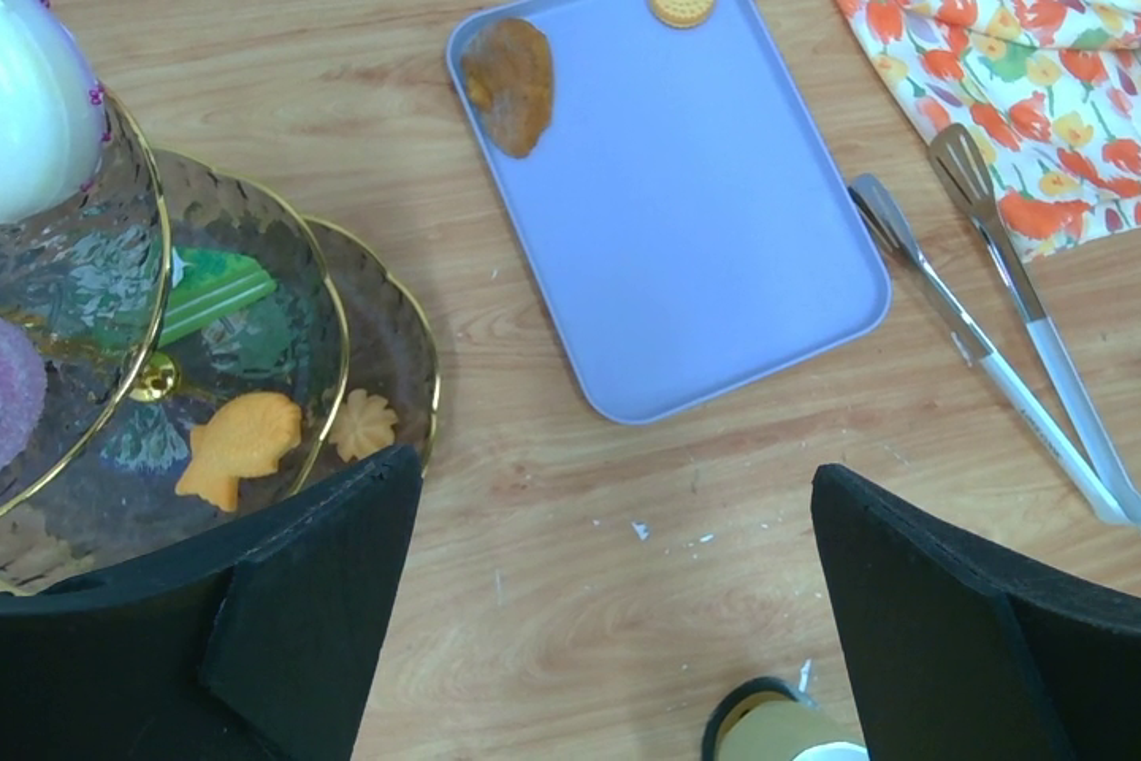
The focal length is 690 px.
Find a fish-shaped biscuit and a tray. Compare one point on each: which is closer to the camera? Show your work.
Fish-shaped biscuit: at (248, 435), depth: about 29.3 cm
Tray: at (710, 270), depth: about 46.1 cm
Compare the depths: 29.3 < 46.1
Answer: fish-shaped biscuit
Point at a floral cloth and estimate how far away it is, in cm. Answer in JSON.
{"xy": [1111, 94], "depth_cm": 50.5}
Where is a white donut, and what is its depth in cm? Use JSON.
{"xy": [19, 111], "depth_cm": 17.7}
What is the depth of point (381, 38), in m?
0.47
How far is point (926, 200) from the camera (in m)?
0.48
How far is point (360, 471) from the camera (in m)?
0.13
